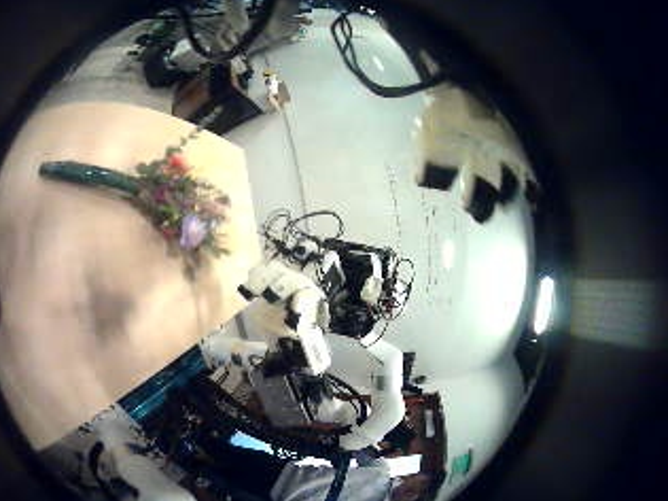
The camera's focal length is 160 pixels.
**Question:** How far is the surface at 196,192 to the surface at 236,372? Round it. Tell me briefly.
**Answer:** roughly 183 centimeters

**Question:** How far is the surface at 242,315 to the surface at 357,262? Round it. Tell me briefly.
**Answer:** roughly 152 centimeters

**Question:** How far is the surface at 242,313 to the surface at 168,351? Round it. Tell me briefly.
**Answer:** roughly 123 centimeters

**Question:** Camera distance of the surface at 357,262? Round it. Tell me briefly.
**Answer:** Its depth is about 19 centimeters.

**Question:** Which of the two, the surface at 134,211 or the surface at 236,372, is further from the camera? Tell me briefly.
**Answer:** The surface at 236,372 is the farther one.

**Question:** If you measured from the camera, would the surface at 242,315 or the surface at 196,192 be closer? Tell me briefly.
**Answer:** The surface at 196,192, it seems.

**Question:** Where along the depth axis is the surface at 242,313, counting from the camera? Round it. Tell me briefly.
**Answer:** Maybe 127 centimeters.

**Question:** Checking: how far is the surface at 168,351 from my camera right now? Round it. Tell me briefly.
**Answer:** It's 19 centimeters away.

